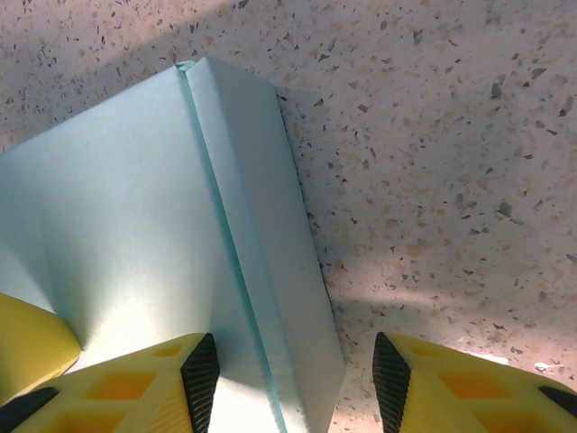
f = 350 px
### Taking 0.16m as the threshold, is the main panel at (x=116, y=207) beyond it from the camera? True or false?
False

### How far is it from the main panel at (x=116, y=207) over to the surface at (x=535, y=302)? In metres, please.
0.12m

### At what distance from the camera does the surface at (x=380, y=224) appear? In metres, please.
0.11m

